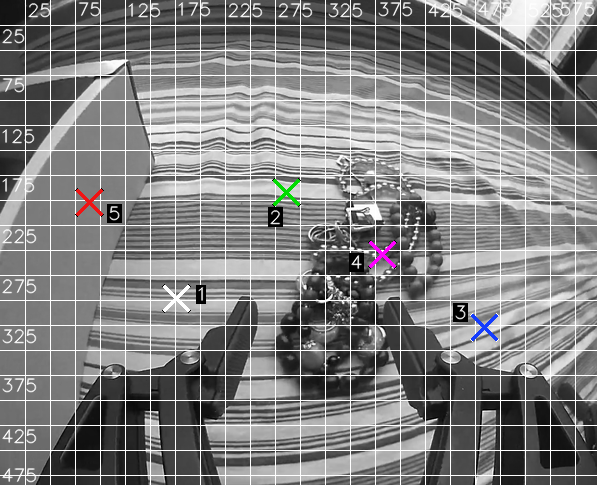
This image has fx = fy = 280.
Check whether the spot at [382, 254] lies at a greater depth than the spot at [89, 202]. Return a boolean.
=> true
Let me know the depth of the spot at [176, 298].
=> about 16.6 centimetres
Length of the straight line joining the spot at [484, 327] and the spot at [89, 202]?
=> about 30.4 centimetres
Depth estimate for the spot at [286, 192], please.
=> about 21.3 centimetres
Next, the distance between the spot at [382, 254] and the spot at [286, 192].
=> about 8.7 centimetres
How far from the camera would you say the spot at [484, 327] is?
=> about 18.7 centimetres
